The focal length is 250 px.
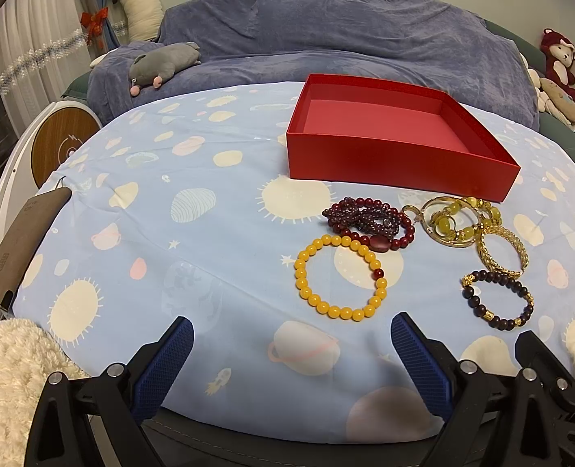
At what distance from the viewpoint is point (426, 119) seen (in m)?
0.33

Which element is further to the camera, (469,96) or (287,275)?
(469,96)

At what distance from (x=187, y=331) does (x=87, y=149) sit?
1.773 feet

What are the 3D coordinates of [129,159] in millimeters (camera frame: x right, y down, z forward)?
(-236, -112, 308)

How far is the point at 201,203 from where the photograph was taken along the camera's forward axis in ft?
0.72

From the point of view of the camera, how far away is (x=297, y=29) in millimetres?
978

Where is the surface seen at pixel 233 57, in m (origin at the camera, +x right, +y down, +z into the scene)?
(-0.303, -0.983, 1.118)

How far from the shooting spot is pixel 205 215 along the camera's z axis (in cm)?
20.9

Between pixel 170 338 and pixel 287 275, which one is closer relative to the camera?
pixel 170 338

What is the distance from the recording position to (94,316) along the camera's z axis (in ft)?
0.48

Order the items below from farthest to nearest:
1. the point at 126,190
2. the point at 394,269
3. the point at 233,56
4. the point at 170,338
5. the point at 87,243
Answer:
the point at 233,56
the point at 126,190
the point at 87,243
the point at 394,269
the point at 170,338

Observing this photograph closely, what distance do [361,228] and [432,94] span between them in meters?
0.33

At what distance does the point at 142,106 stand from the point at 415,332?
740 mm

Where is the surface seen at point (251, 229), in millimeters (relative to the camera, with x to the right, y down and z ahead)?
(-28, -3, 195)

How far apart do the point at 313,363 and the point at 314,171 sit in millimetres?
163

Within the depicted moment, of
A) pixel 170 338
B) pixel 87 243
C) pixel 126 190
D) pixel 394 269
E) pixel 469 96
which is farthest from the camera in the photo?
pixel 469 96

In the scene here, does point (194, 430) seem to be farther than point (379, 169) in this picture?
No

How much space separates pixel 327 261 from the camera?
6.75 inches

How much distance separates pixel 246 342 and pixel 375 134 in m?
0.28

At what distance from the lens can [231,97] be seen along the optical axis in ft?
1.46

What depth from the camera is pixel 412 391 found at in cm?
10.5

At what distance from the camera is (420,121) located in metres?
0.33

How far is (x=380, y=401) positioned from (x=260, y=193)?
0.19 meters
